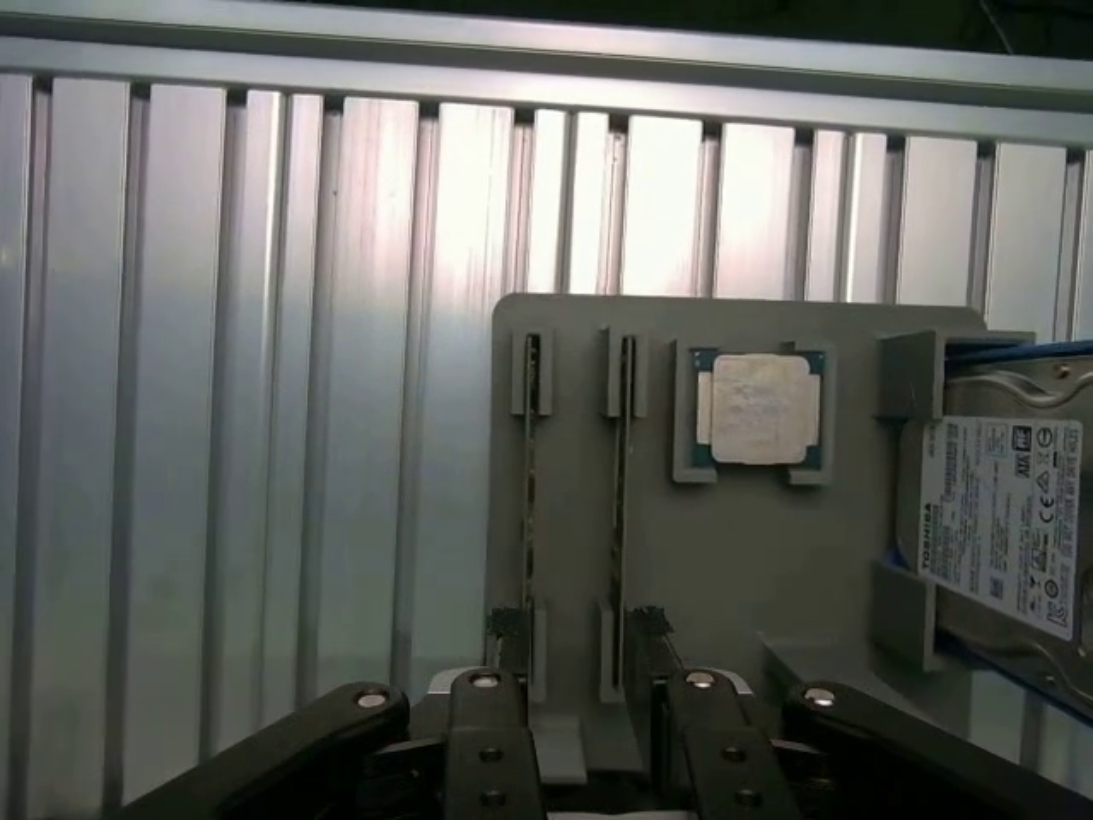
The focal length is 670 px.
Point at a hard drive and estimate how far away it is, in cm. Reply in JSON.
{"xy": [993, 511], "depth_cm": 21.6}
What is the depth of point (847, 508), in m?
0.278
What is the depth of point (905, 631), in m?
0.255
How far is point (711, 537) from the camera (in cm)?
27.6
